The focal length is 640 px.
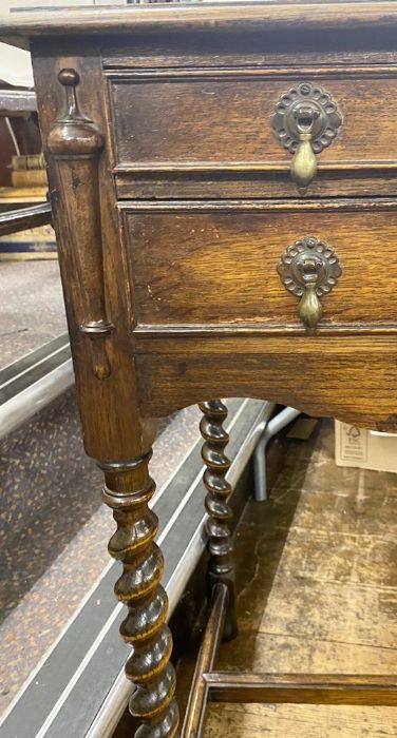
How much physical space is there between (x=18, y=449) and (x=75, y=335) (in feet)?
1.78

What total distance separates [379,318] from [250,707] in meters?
0.77

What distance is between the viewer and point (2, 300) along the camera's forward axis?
1.55 metres

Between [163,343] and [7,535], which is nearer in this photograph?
[163,343]

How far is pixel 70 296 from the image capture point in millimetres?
515

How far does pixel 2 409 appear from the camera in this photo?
0.83 meters

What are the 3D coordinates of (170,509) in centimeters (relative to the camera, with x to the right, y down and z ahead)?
(-5, 24, 108)

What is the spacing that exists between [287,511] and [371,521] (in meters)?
0.18

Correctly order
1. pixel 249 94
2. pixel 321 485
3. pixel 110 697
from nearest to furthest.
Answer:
pixel 249 94
pixel 110 697
pixel 321 485

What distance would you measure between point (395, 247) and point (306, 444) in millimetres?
1327

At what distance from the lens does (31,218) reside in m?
0.95

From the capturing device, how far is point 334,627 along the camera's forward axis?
44.1 inches

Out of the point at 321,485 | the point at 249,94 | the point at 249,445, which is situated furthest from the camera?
the point at 321,485

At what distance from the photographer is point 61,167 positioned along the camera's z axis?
1.54 feet

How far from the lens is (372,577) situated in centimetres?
123

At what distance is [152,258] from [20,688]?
0.54m

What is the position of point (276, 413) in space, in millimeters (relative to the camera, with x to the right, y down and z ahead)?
(211, 122, 1737)

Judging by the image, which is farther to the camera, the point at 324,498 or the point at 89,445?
the point at 324,498

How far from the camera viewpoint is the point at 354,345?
0.52 metres

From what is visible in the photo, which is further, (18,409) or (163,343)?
(18,409)

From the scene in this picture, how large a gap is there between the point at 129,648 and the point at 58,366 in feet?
1.48

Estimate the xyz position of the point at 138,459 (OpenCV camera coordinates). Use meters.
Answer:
(-0.05, 0.08, 0.57)

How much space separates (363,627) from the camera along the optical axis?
1114mm
